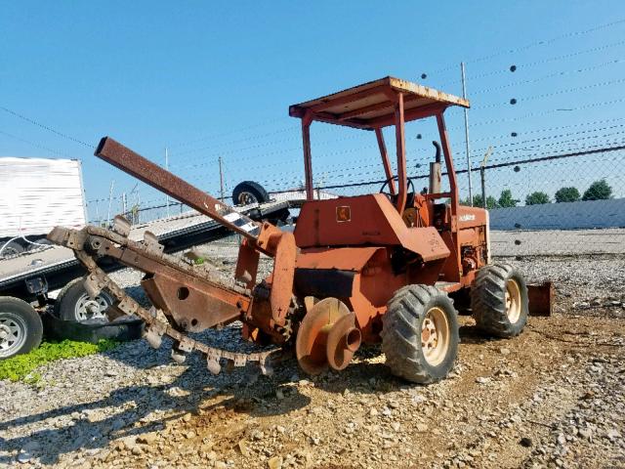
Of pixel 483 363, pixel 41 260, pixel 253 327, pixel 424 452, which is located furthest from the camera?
pixel 41 260

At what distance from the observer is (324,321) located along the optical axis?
3871 mm

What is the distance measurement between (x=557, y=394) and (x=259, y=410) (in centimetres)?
240

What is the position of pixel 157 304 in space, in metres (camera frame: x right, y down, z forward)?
(-1.07, 0.48, 3.39)

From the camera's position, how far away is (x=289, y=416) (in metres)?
3.79

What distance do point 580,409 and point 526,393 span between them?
456 mm

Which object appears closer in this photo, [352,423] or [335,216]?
[352,423]

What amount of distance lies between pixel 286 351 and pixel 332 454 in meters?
0.94

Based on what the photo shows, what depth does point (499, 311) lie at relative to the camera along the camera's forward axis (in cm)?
536

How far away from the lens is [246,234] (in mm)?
3609

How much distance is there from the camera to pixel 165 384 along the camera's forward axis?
15.6 feet

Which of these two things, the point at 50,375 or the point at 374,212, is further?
the point at 50,375

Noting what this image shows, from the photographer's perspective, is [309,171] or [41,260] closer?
[309,171]

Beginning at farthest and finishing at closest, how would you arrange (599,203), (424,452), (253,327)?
(599,203) → (253,327) → (424,452)

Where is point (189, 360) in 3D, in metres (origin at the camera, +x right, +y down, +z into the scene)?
(-1.36, 1.40, 5.47)

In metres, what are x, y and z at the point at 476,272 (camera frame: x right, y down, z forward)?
(2.00, 0.46, 6.02)

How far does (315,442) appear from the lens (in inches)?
133

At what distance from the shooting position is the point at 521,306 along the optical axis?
584 cm

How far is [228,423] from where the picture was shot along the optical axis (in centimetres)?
376

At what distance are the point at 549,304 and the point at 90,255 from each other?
5.78 meters

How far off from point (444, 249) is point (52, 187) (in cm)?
1666

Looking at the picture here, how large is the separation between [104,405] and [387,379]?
2.52m

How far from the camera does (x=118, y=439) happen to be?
3.60 metres
